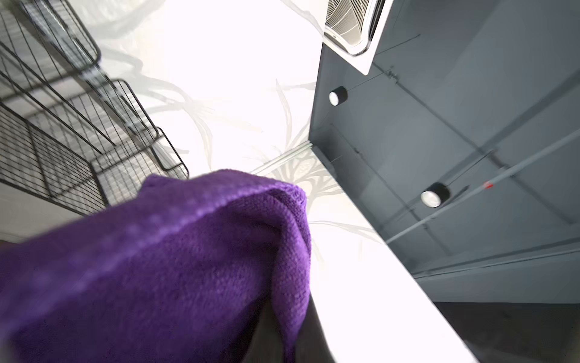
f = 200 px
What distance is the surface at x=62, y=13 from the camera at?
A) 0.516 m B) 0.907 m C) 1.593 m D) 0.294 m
D

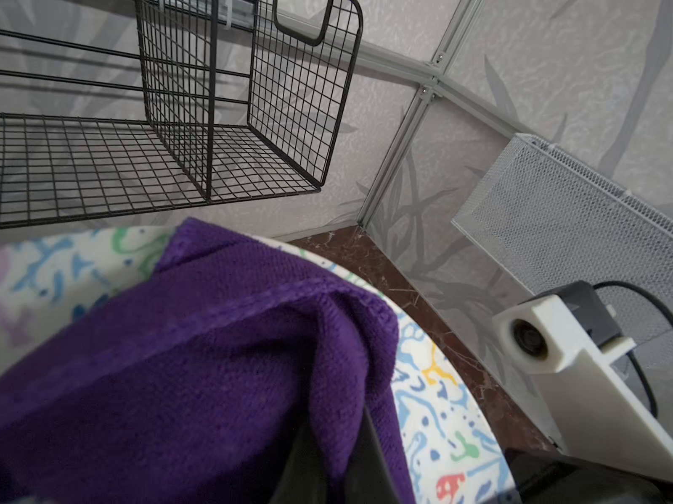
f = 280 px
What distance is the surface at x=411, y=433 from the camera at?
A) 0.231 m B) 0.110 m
B

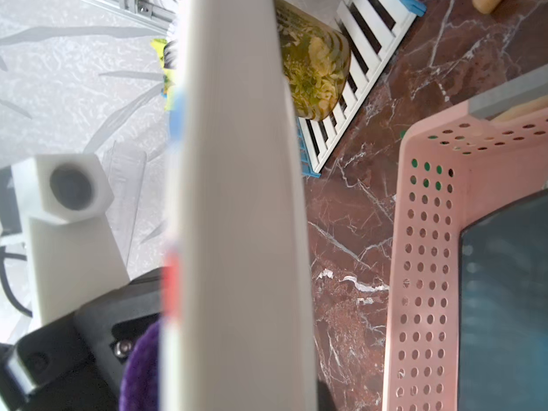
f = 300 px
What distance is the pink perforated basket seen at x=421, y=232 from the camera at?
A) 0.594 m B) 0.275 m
B

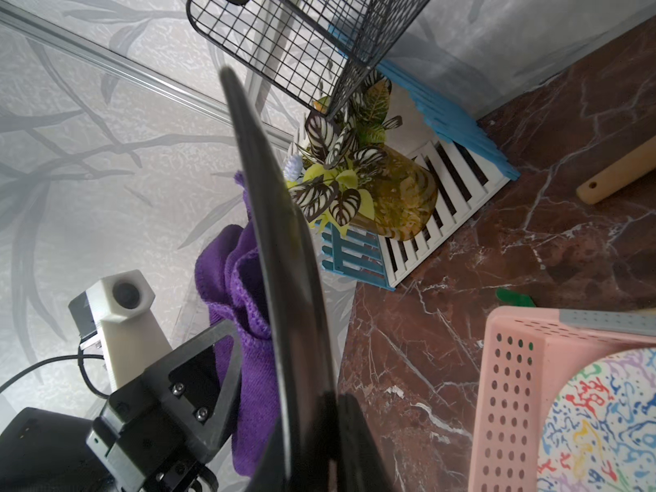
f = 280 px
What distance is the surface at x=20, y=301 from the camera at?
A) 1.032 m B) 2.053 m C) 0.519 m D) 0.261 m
C

